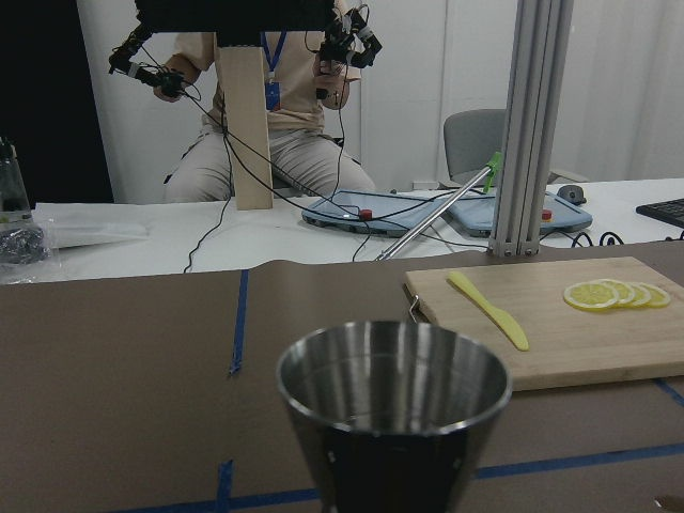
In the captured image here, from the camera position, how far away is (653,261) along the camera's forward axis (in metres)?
0.72

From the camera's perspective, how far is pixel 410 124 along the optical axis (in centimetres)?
263.0

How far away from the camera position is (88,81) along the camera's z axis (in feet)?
7.12

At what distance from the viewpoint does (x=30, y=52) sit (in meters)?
2.08

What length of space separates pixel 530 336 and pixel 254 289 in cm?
34.1

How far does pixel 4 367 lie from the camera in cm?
50.0

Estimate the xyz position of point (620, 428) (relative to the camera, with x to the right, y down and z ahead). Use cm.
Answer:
(23.2, 14.1, 41.3)

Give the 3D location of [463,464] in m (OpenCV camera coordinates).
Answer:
(0.050, 0.086, 0.207)

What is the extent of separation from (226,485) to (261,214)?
94.3cm

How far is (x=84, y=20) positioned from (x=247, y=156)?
151.0 cm

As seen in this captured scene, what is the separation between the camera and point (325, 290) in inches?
25.49

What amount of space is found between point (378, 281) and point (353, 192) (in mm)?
678

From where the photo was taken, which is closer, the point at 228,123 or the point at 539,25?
the point at 539,25

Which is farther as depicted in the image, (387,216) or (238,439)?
(387,216)

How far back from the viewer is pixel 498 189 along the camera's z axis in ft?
2.30

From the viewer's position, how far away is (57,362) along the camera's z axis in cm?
50.7

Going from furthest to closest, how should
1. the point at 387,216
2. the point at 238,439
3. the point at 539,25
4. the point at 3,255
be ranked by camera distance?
the point at 387,216 > the point at 3,255 > the point at 539,25 > the point at 238,439

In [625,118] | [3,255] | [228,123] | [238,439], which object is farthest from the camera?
[625,118]

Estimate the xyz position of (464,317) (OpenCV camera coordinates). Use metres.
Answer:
(0.134, 0.065, 0.548)

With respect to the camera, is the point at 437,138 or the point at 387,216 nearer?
the point at 387,216

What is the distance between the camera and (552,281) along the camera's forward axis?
62.6 cm

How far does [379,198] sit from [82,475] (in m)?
0.99

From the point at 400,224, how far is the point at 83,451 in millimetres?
803
